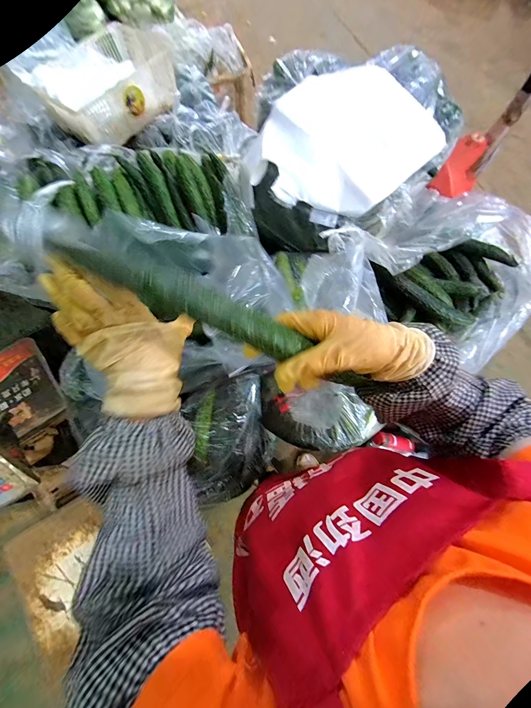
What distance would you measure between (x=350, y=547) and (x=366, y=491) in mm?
68

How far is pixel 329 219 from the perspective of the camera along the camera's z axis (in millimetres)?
623

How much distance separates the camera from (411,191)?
23.94 inches

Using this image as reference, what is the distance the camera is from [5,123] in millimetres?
1301

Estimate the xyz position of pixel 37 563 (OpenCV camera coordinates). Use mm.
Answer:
(-601, 554, 696)

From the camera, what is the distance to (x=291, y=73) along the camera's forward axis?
2.911 feet

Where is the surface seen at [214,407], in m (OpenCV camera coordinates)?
(-0.109, 0.115, 0.562)

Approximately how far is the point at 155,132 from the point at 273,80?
53.6 cm

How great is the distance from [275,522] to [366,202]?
0.642 m

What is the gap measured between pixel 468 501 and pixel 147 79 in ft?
5.175

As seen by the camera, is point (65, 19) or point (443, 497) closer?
point (443, 497)

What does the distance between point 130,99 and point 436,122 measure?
1123mm

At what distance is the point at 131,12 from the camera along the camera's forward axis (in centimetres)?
166.0

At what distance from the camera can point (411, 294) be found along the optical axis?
60.3 cm

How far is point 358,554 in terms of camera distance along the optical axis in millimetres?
201

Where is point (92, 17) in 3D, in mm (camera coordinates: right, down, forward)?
(-1061, -2061, 1617)

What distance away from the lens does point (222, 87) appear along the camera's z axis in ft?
5.359

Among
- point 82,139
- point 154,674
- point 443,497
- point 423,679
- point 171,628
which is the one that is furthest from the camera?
point 82,139

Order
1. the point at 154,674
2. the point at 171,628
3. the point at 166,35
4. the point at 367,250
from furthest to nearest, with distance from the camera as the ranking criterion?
the point at 166,35
the point at 367,250
the point at 171,628
the point at 154,674

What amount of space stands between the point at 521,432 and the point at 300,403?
372 millimetres

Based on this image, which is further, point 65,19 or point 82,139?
point 65,19

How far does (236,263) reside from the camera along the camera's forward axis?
0.363m

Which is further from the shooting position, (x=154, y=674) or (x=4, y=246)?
(x=4, y=246)
